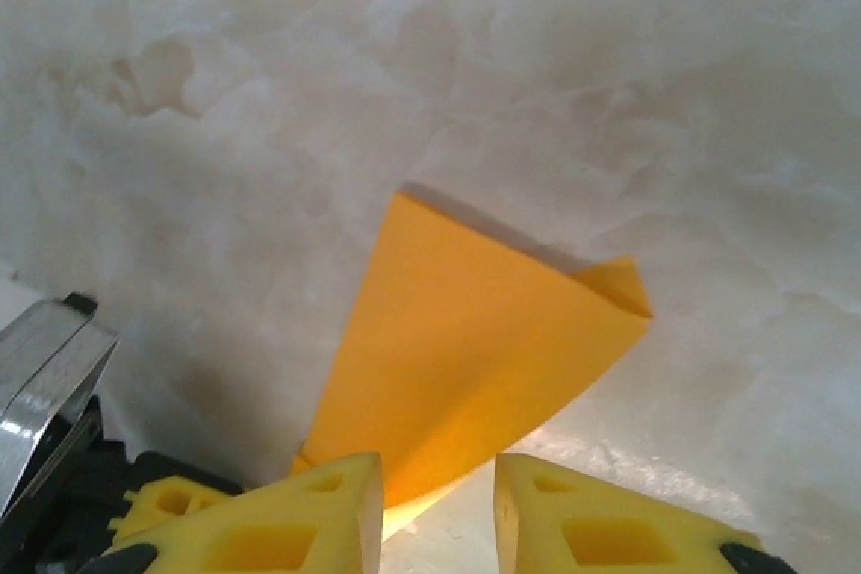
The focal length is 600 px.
To grasp the orange paper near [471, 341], the jaws have to slide right.
The along-axis distance from the fingertips to the orange paper works out to 79 mm.
